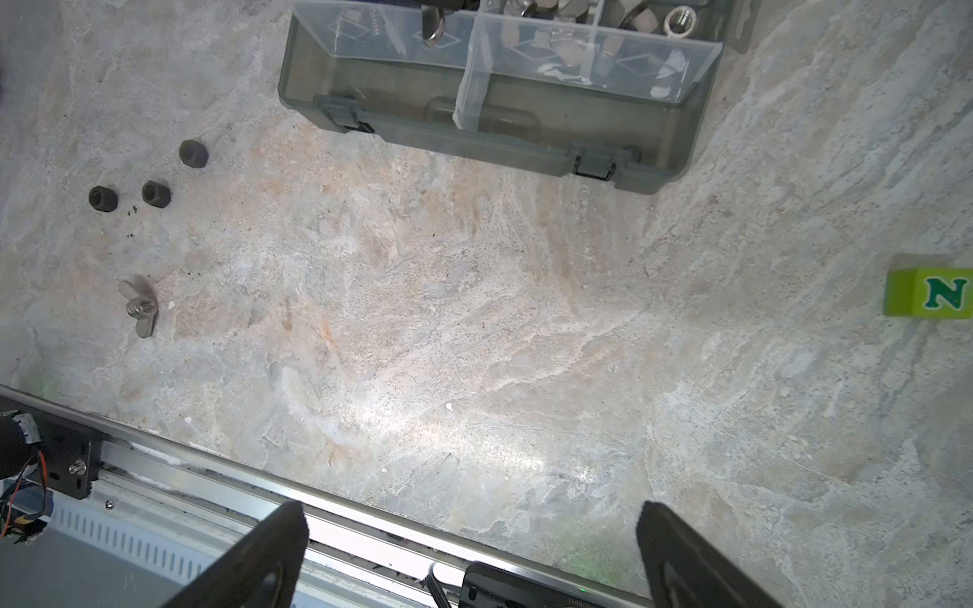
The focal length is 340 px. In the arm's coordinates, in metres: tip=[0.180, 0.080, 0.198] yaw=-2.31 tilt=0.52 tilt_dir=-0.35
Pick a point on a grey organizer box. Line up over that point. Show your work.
Grey organizer box: at (552, 98)
Going straight down, the gripper lands at: (515, 395)
Offset right in the image ≈ 0.031 m
Offset up in the image ≈ 0.219 m
Image right, in the arm's axes = (cos(yaw), sin(yaw)) = (cos(-2.31), sin(-2.31)) = (-0.674, -0.739)
Image up, in the arm's axes = (-sin(yaw), cos(yaw)) = (0.739, -0.674)
Move = offset right × image right + offset up × image up = 0.031 × (-0.674, -0.739) + 0.219 × (0.739, -0.674) = (0.141, -0.171) m
New position = tip + move = (0.180, 0.080) + (0.141, -0.171) = (0.321, -0.091) m
Length of the move = √(0.141² + (-0.171)²) = 0.222 m
Lined up already (within 0.02 m)? 0.222 ≥ 0.02, so no
